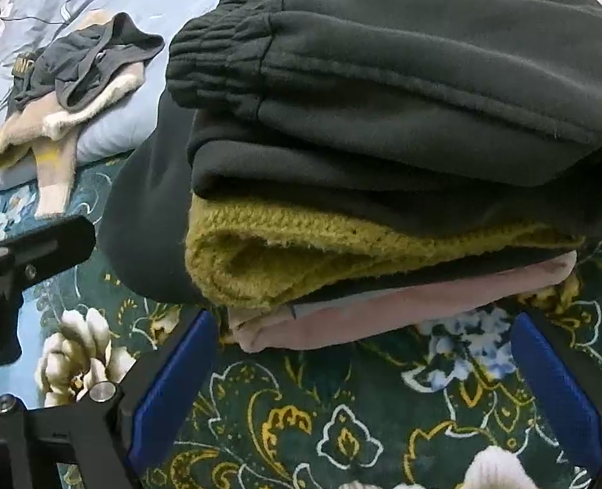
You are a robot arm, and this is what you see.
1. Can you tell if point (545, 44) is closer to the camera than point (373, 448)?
Yep
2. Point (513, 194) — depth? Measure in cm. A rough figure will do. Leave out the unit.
14
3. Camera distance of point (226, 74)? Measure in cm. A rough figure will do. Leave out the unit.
14
